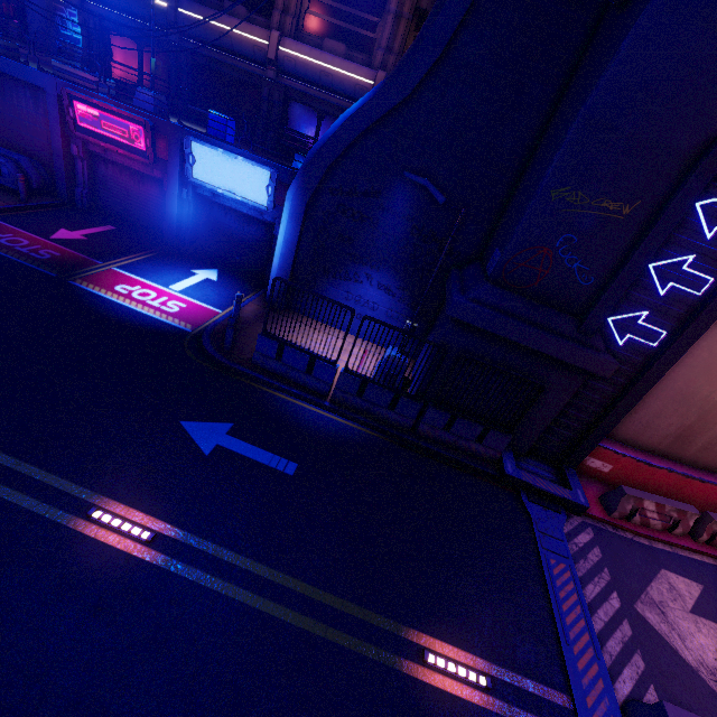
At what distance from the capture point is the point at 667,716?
569 centimetres

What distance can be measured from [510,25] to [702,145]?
18.4 ft

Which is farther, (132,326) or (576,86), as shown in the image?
(132,326)

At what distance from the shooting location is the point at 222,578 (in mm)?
6062

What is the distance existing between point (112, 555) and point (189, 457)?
7.25 ft

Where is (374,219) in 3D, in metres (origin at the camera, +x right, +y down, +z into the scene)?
(0.55, -4.70, 12.09)

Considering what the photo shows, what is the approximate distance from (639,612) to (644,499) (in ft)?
10.2

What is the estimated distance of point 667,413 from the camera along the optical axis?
10.7m

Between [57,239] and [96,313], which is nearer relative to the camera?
[96,313]

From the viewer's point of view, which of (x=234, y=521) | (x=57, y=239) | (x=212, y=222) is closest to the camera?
(x=234, y=521)

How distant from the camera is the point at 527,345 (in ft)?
30.2

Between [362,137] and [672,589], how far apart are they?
49.1 feet

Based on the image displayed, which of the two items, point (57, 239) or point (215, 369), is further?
point (57, 239)

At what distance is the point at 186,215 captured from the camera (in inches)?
618

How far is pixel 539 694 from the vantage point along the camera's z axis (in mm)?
6141

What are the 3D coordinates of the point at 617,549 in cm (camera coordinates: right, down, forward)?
(688, 507, 952)

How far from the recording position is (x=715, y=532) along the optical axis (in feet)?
34.4

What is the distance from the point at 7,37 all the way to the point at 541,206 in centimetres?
3803

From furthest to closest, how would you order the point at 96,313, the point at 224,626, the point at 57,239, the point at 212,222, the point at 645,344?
the point at 212,222, the point at 57,239, the point at 96,313, the point at 645,344, the point at 224,626

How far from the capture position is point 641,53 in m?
6.49

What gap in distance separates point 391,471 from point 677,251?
27.5 feet

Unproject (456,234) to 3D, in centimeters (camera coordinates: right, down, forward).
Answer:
(322, -406, 1176)

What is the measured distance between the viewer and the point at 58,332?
959 centimetres
